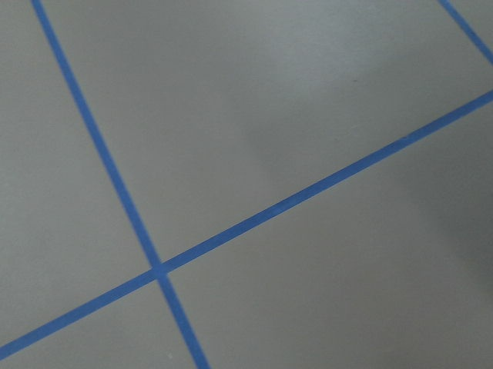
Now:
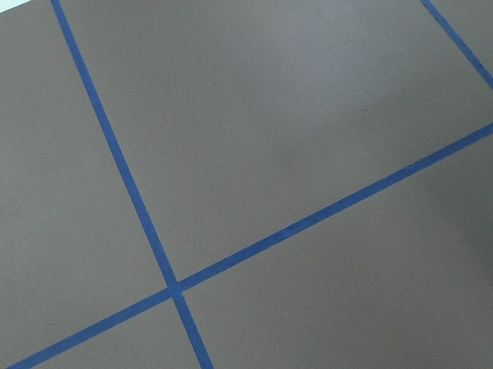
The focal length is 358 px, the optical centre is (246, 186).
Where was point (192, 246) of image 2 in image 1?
[177, 225]
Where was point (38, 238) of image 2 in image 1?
[13, 221]
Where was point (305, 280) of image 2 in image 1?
[296, 257]
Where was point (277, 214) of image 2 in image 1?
[266, 190]
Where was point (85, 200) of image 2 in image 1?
[62, 180]
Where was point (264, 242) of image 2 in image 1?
[253, 219]
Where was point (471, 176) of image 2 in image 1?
[466, 146]
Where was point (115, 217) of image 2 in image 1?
[94, 197]
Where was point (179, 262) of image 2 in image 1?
[164, 242]
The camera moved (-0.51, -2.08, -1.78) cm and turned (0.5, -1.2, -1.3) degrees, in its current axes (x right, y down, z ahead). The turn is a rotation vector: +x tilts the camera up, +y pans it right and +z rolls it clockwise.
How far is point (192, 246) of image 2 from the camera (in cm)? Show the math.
In image 1: (177, 225)
Lens distortion: small
With the camera's turn undone = (177, 225) rotated by (-0.5, 1.2, 1.3) degrees = (184, 227)
Disparity in y = 227 − 246 = -19 px
Pixels from centre = 227 − 186 = 41 px
Depth = (focal length × move down − pixels from centre × move ahead) ÷ disparity = (358 × (-2.08) − 41 × (-1.78)) ÷ (-19) = (-744.64 − (-72.98)) ÷ (-19) = -671.66 ÷ (-19) = 35.4 cm
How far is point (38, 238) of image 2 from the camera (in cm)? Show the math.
In image 1: (13, 221)
Lens distortion: small
With the camera's turn undone = (13, 221) rotated by (-0.5, 1.2, 1.3) degrees = (23, 219)
Disparity in y = 219 − 238 = -19 px
Pixels from centre = 219 − 186 = 33 px
Depth = (focal length × move down − pixels from centre × move ahead) ÷ disparity = (358 × (-2.08) − 33 × (-1.78)) ÷ (-19) = (-744.64 − (-58.74)) ÷ (-19) = -685.9 ÷ (-19) = 36.1 cm
